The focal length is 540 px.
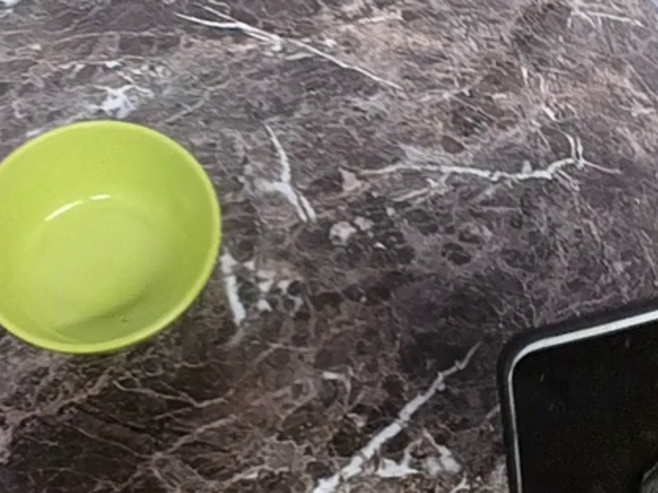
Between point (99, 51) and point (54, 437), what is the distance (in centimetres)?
24.9

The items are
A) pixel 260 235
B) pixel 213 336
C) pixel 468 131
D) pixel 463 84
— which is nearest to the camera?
pixel 213 336

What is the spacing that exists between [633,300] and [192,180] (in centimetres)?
29.7

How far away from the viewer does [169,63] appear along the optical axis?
0.333 m

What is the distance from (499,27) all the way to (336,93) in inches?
8.04

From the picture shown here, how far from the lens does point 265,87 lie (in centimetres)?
34.2

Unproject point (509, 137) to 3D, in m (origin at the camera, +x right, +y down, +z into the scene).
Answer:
(0.132, -0.079, 0.376)

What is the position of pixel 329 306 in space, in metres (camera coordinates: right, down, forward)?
(0.000, 0.031, 0.278)

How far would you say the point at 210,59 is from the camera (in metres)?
0.343

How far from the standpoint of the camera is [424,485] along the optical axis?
0.800ft

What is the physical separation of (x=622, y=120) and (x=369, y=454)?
1.233ft

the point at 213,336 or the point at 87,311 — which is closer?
the point at 87,311

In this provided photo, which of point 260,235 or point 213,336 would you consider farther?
point 260,235

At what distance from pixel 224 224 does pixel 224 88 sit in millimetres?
101

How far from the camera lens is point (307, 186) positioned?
31.1cm

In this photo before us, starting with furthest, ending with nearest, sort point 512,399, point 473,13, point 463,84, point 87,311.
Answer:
point 473,13
point 463,84
point 87,311
point 512,399

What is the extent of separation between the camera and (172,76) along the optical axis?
328 millimetres

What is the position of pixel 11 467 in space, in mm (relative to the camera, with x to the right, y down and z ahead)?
(-142, 99, 200)

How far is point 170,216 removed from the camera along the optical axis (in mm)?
254

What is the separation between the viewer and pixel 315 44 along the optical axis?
1.226ft

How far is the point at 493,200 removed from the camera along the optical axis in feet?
1.120

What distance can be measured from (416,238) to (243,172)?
0.351 feet

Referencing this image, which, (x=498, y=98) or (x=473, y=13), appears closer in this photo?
(x=498, y=98)
